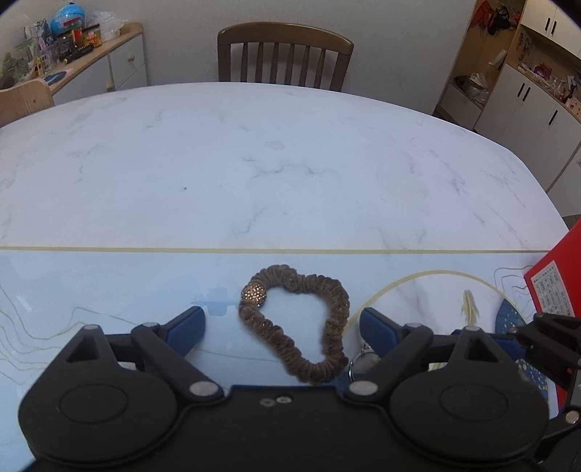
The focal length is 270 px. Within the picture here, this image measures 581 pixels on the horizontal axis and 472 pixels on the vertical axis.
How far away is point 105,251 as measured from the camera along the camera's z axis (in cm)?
17.3

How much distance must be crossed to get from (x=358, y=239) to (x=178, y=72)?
1.033 meters

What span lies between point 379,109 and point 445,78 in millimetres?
976

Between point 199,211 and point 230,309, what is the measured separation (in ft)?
0.281

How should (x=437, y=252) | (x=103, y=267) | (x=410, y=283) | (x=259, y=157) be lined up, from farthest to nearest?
(x=259, y=157) > (x=437, y=252) > (x=410, y=283) > (x=103, y=267)

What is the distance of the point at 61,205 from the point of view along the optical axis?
0.629ft

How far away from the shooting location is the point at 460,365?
60 millimetres

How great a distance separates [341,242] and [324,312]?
0.060m

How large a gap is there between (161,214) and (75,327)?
11.1cm

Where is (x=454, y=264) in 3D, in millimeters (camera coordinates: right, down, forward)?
(152, 15, 208)

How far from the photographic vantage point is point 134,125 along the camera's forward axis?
27.1cm

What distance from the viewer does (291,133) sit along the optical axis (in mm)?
284

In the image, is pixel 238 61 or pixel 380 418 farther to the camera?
pixel 238 61

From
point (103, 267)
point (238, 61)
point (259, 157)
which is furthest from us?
point (238, 61)

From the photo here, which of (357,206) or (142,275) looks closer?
(142,275)

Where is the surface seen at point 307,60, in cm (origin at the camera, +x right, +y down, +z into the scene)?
(7.8, -66.0, 78.4)

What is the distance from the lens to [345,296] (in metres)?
0.167

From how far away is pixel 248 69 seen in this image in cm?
80.2

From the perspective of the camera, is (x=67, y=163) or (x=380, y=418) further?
(x=67, y=163)

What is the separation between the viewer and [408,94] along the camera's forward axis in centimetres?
99.1

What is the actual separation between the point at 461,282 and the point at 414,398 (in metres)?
0.191

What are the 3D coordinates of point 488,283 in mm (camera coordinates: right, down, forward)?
(191, 33, 201)

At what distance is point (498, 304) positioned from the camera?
18.8 centimetres
